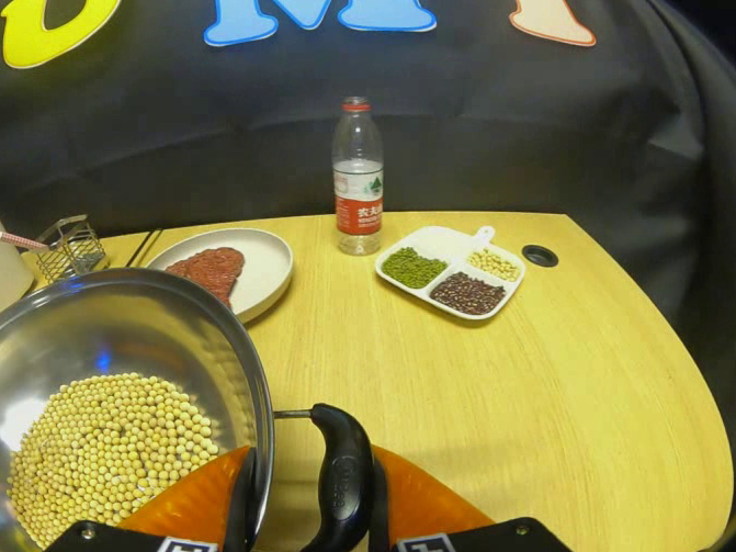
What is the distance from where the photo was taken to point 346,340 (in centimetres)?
34.7

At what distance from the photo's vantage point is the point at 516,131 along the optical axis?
0.495 metres

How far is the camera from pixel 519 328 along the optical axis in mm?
353

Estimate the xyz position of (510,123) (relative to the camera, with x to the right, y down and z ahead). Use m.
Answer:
(0.242, -0.279, 0.488)

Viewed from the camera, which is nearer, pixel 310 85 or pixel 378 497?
pixel 378 497

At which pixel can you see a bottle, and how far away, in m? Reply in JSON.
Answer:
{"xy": [359, 173], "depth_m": 0.408}

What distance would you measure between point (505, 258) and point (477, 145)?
0.223 meters

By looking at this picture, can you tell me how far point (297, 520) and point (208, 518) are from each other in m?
0.164

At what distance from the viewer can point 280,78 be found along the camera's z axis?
437 millimetres

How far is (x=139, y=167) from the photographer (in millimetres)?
482

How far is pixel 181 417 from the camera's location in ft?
0.596

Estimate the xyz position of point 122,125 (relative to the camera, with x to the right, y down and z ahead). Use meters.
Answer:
(-0.382, -0.300, 0.427)

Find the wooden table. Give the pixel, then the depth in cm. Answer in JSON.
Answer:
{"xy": [528, 397], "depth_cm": 28.0}

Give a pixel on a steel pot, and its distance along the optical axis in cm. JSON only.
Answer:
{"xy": [88, 342], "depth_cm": 19.8}

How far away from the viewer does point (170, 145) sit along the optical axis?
0.473 m

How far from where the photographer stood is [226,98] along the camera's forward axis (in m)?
0.443

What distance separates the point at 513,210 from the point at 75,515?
0.714 metres

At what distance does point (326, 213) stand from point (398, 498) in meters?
0.545

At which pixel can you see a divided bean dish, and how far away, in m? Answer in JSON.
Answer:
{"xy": [455, 271], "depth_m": 0.421}

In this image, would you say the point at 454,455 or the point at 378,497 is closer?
the point at 378,497

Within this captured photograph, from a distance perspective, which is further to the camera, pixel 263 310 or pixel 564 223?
pixel 564 223
